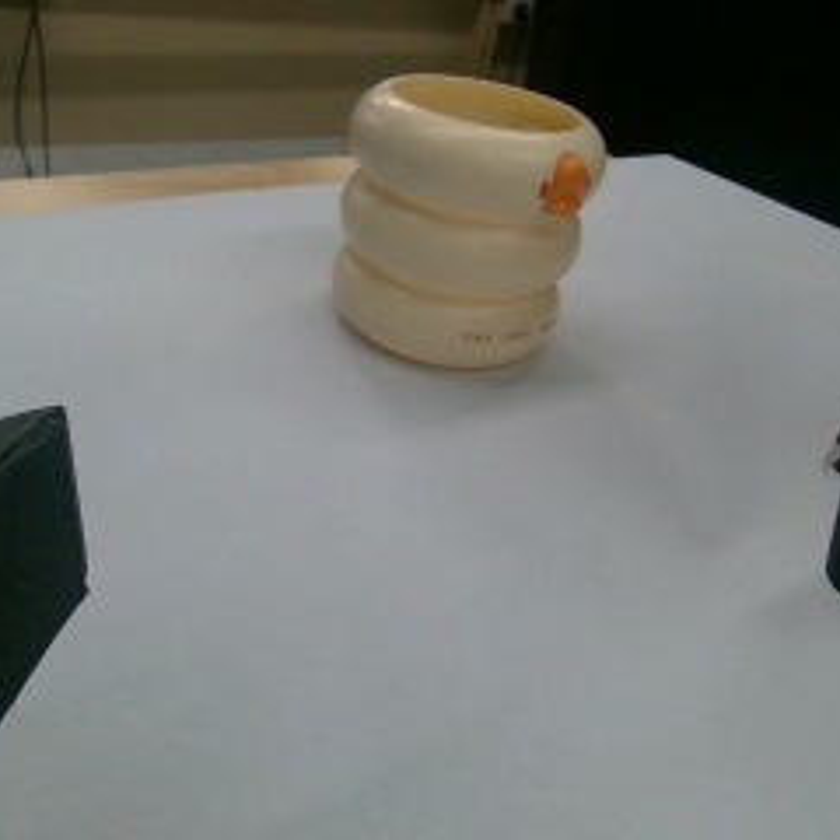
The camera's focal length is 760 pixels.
### Would the cream holder at (481, 155) make it through a 4 centimetres-wide passage? Return a boolean.
False

### Could you estimate how far the cream holder at (481, 155) is from the camera (cm)?
26.8 centimetres.

